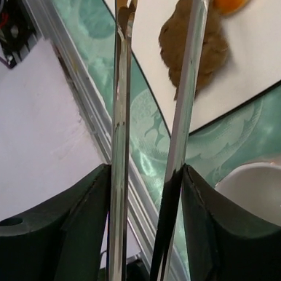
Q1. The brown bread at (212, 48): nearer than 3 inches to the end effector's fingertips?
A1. nope

